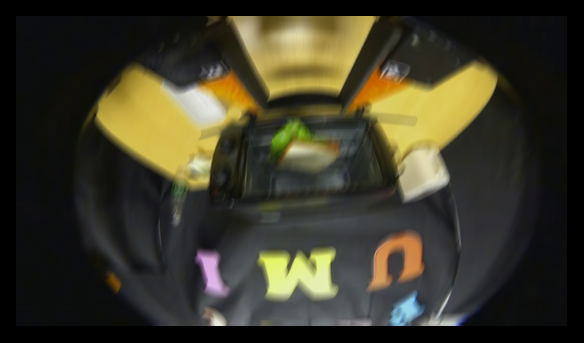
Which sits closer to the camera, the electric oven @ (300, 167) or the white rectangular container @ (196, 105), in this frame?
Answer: white rectangular container
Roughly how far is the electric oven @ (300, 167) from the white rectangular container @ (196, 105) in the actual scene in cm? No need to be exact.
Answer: 25
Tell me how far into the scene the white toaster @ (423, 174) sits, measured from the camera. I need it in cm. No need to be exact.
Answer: 35
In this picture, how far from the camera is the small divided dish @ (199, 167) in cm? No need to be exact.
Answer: 43
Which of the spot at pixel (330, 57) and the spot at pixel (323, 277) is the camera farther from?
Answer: spot at pixel (323, 277)
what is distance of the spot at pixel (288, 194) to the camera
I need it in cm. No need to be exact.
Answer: 23
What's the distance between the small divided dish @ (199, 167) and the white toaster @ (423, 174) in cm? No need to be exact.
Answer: 68
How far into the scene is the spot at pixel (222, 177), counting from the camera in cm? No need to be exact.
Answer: 24
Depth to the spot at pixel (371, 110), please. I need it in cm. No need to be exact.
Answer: 28
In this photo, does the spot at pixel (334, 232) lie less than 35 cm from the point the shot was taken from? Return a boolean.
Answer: False
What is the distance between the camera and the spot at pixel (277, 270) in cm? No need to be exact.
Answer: 52
